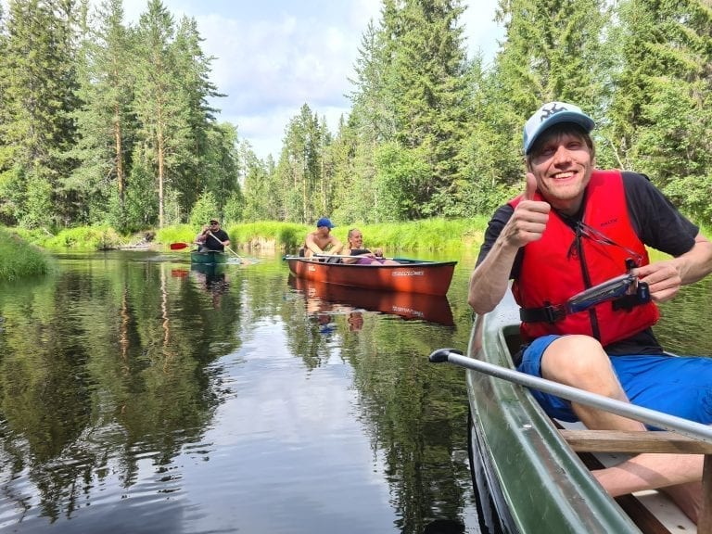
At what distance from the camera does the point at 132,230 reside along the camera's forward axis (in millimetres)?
34656

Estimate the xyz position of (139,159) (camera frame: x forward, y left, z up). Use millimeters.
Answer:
(36625, 14814, 7328)

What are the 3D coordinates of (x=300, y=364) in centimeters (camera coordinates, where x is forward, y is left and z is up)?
(554, 57, -101)

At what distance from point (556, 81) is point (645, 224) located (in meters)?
26.0

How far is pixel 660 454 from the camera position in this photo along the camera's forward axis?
5.25ft

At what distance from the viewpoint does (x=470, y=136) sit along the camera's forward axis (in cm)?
3020

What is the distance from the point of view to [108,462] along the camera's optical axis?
3.19m

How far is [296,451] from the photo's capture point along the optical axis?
135 inches

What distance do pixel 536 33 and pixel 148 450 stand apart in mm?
27400

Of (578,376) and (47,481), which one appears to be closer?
(578,376)

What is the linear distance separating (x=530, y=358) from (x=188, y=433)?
2.51 m

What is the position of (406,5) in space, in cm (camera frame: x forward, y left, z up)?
(3188, -301, 1560)

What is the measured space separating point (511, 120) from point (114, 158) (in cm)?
2657

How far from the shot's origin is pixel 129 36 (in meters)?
40.2

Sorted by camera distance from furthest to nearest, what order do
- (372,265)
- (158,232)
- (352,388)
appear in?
(158,232)
(372,265)
(352,388)

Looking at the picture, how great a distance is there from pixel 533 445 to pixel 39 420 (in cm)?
365

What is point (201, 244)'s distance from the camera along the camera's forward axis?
18.6 meters

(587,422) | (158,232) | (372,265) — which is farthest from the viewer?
(158,232)

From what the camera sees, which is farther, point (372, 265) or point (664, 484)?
point (372, 265)

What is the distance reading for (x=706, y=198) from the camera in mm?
17281

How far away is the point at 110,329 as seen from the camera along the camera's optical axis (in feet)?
23.4

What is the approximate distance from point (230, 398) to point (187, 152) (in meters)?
36.4
